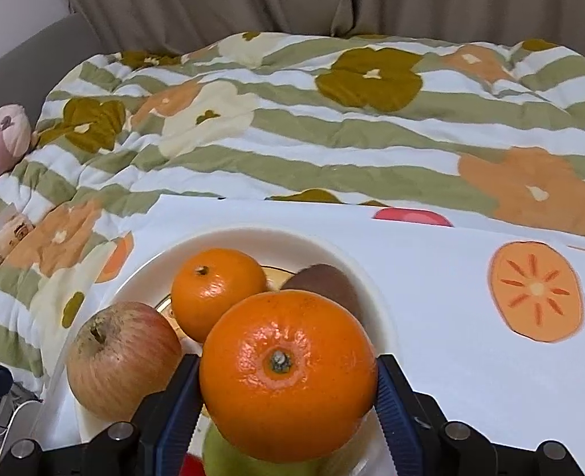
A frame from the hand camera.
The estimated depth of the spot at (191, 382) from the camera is 95 millimetres.
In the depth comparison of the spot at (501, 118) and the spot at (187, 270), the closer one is the spot at (187, 270).
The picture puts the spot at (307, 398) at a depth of 86 millimetres.
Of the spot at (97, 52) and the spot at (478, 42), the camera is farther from the spot at (97, 52).
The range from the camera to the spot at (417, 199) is 516 millimetres.
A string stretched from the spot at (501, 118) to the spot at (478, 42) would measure 511 millimetres.
